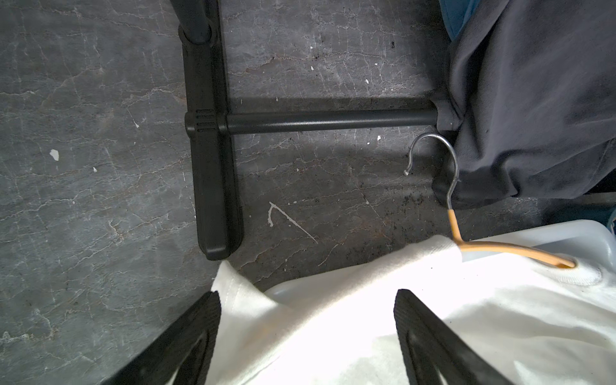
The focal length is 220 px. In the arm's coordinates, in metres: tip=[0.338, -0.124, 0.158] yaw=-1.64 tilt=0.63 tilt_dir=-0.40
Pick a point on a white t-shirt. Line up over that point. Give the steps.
White t-shirt: pixel (472, 300)
Going straight down, the gripper lands at: (277, 250)
Error right in the image ≈ 0.185 m
Error up in the image ≈ -0.042 m
Image right, in the arm's axes = (cos(yaw), sin(yaw)) = (cos(-1.64), sin(-1.64)) = (-0.069, -0.998)
Image up, in the arm's axes = (-sin(yaw), cos(yaw)) = (0.998, -0.069)
Move = error right × image right + error up × image up = 0.185 × (-0.069, -0.998) + (-0.042) × (0.998, -0.069) = (-0.055, -0.182) m
Target = tip + move = (0.338, -0.124) + (-0.055, -0.182) = (0.283, -0.306) m
Length of the move = √((-0.055)² + (-0.182)²) = 0.190 m
Lined up before the move (within 0.02 m)? 0.190 ≥ 0.02, so no
